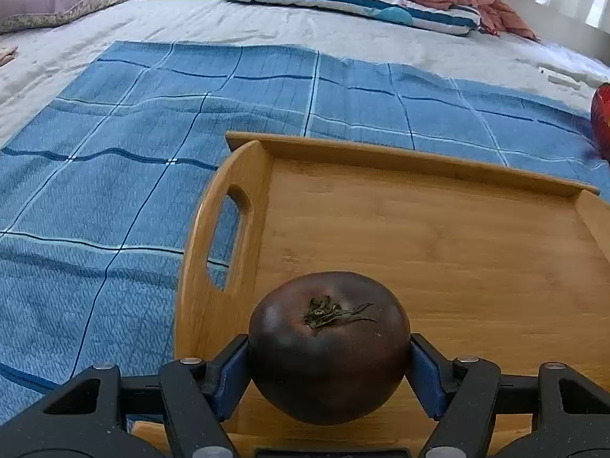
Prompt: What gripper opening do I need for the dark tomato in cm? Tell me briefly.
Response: About 5.6 centimetres, judging by the image.

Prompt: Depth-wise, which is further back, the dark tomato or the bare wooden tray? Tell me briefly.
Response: The bare wooden tray, by depth.

